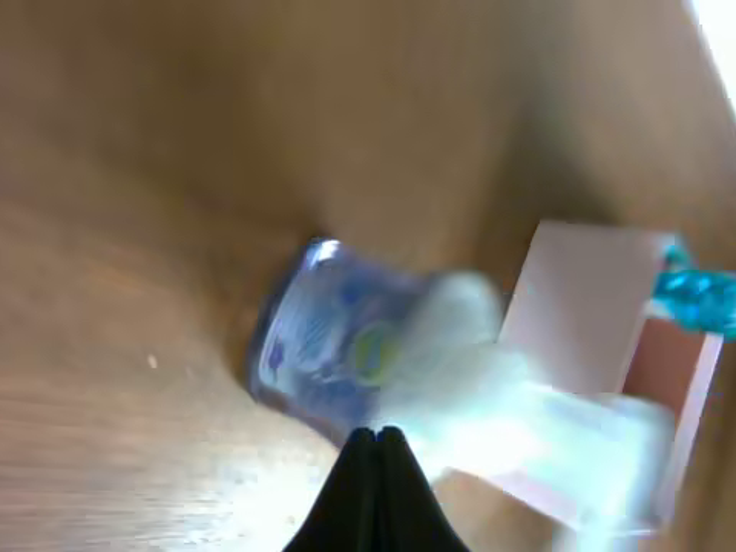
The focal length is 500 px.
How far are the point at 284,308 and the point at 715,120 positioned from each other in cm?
59.9

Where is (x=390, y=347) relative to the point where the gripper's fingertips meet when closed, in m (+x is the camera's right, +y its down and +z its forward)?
(0.006, -0.010, 0.072)

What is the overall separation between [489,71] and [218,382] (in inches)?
9.00

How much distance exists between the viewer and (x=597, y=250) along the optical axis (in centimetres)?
32.3

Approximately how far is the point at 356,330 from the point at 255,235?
65 mm

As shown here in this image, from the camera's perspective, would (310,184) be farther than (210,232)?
Yes

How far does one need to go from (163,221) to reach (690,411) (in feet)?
1.458

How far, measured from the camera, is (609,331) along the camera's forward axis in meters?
0.302

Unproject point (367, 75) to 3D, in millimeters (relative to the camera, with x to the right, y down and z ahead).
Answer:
(0, -94, 235)

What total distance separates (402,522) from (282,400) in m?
0.159

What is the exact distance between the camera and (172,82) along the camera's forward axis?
0.180m

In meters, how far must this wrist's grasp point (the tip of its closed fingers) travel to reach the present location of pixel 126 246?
0.131

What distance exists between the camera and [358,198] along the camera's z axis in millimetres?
246

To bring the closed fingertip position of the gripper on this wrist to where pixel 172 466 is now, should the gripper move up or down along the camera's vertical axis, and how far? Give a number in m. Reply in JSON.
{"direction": "down", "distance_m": 0.046}

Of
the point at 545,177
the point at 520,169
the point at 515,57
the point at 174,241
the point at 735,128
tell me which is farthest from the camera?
the point at 735,128

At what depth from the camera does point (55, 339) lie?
6.79 inches

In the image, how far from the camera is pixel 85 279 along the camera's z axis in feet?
0.572

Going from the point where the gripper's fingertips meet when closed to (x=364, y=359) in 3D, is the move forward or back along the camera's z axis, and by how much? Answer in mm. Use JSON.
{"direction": "forward", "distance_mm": 77}

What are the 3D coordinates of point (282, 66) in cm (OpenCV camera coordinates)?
(-3.5, -8.7, 20.7)

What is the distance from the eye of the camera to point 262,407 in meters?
0.234

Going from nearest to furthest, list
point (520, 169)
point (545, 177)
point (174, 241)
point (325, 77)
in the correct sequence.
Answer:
point (174, 241)
point (325, 77)
point (520, 169)
point (545, 177)

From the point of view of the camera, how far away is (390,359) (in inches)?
6.48

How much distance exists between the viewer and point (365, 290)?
19.3 cm

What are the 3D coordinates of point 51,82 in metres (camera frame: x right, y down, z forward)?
(-0.099, -0.061, 0.157)

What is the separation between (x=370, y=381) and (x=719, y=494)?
989mm

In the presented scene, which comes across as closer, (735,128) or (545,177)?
(545,177)
